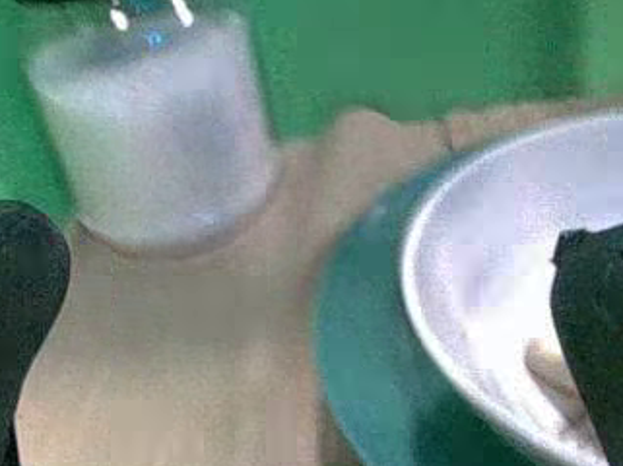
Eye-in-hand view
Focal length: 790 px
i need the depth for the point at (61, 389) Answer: The point at (61, 389) sits about 304 millimetres away.
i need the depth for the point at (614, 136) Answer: The point at (614, 136) sits about 273 millimetres away.
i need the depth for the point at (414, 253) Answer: The point at (414, 253) sits about 237 millimetres away.
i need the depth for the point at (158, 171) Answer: The point at (158, 171) sits about 346 millimetres away.
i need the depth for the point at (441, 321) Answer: The point at (441, 321) sits about 229 millimetres away.
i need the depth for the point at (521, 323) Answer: The point at (521, 323) sits about 259 millimetres away.
